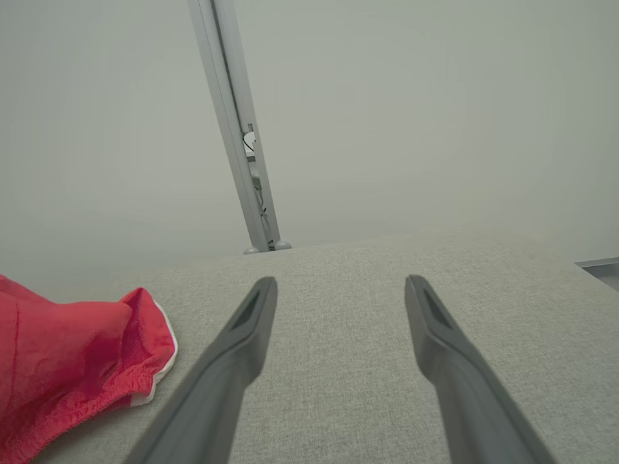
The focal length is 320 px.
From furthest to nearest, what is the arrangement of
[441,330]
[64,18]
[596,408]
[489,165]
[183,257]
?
1. [183,257]
2. [489,165]
3. [64,18]
4. [596,408]
5. [441,330]

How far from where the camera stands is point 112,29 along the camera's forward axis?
593 millimetres

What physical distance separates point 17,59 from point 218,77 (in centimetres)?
35.0

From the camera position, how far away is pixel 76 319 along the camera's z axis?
0.224 meters

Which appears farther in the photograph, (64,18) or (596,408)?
(64,18)

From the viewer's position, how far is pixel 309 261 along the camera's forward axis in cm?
40.1

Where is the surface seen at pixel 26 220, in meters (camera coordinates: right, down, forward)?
(-0.600, -0.023, 0.712)

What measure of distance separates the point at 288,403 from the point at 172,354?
0.108 m

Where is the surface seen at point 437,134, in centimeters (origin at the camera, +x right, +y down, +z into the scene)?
(26.9, -20.6, 66.3)

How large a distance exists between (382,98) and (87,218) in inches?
26.23

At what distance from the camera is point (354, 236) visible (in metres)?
0.754

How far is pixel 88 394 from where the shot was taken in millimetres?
207

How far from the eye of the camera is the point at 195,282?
38.2 centimetres

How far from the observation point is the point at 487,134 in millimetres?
659

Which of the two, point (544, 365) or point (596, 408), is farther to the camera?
point (544, 365)

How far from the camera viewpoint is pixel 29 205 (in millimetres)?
701

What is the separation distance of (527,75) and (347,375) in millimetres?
703

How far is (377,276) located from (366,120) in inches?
16.51

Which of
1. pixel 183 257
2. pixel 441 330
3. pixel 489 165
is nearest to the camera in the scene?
pixel 441 330

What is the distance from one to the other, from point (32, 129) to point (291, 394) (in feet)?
2.425

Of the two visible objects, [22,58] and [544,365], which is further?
[22,58]

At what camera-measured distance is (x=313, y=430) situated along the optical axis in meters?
0.189

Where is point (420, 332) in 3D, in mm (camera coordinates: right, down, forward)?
(30, 27, 83)
